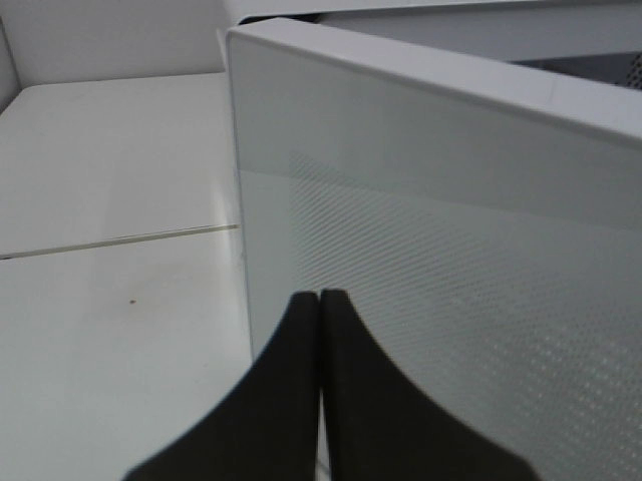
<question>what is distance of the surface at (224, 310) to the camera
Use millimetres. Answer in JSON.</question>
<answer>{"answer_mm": 451}</answer>
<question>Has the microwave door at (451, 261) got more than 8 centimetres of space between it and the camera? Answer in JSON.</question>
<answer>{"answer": true}</answer>
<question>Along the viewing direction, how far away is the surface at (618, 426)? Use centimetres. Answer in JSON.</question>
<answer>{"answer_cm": 15.2}</answer>
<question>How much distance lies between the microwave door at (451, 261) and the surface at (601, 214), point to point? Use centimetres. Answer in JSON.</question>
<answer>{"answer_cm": 5.4}</answer>
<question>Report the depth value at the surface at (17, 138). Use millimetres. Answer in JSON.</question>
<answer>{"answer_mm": 803}</answer>
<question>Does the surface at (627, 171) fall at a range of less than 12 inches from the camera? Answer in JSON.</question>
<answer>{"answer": true}</answer>
